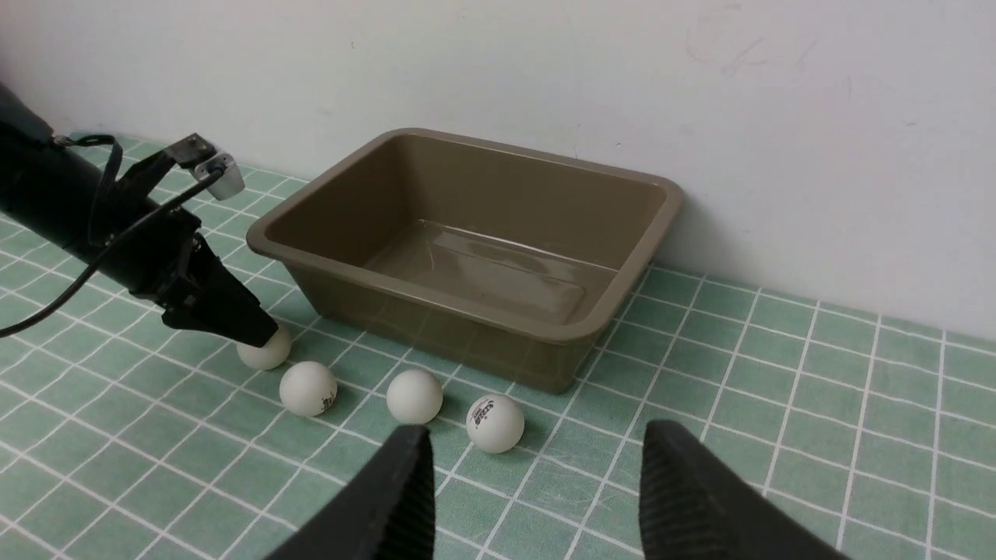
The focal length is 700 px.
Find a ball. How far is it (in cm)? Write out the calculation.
Location: (496, 421)
Edge pixels: (465, 423), (524, 423)
Apparent size = 524 − 465 = 59 px
Real size ≈ 4.0 cm
Distance = focal length × real size / apparent size = 700 × 4.0 / 59 = 47.5 cm
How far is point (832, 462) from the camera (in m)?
0.481
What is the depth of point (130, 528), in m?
0.468
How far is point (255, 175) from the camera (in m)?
0.865
